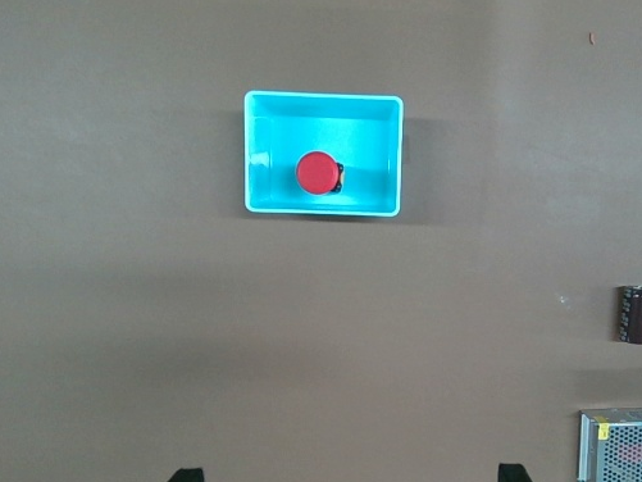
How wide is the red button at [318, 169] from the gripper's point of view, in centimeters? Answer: 3.8 centimeters, roughly.
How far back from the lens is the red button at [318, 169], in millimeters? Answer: Around 450 millimeters.
